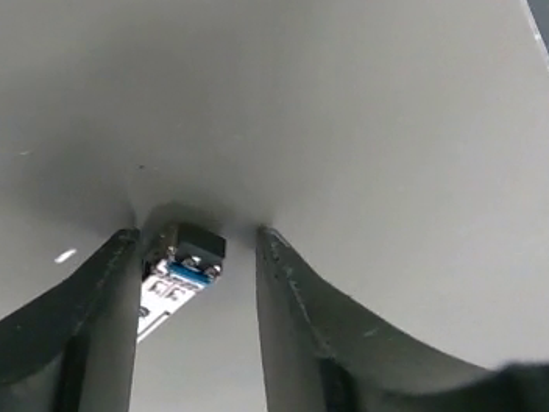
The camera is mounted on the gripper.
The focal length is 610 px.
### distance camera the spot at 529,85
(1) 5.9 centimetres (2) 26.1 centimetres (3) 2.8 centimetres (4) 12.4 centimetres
(4) 12.4 centimetres

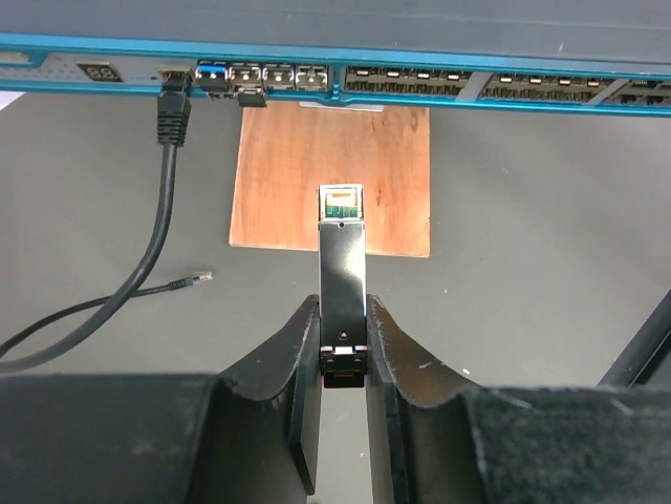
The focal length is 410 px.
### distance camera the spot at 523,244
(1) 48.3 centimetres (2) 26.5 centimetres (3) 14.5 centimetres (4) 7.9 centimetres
(1) 48.3 centimetres

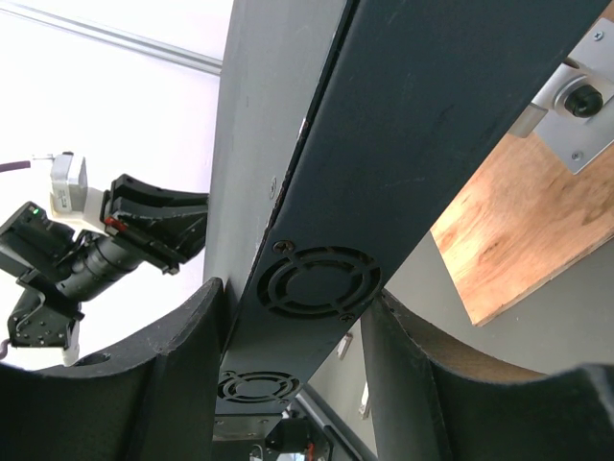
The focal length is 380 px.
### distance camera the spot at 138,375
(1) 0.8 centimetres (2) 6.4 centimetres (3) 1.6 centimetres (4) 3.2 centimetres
(2) 6.4 centimetres

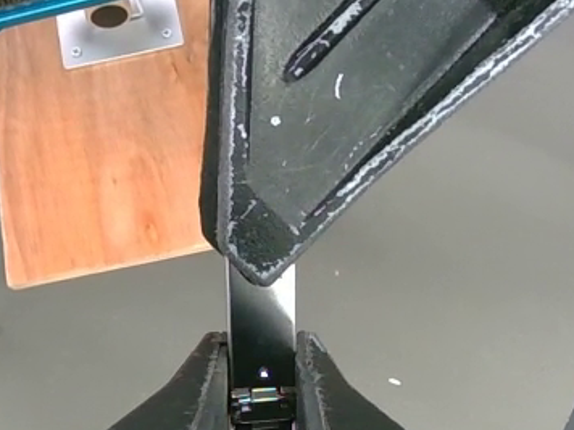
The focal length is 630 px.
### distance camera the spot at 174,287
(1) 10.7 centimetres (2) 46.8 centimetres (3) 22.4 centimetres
(2) 46.8 centimetres

